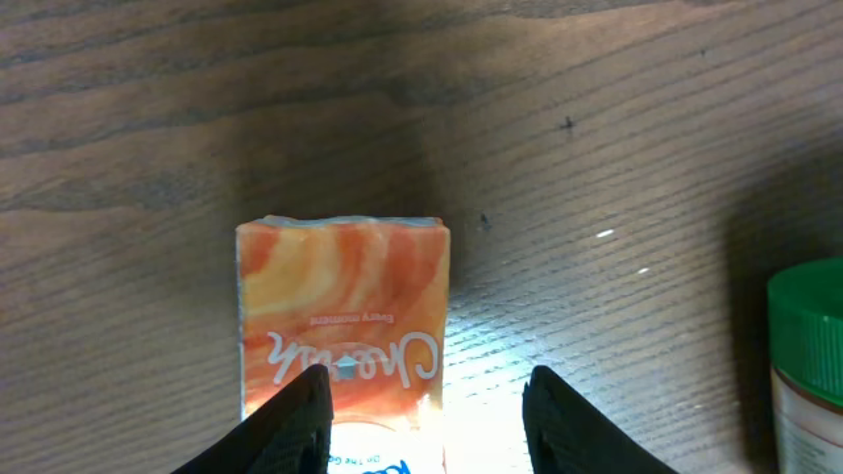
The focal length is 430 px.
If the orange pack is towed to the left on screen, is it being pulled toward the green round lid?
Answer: No
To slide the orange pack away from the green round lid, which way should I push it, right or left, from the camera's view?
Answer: Left
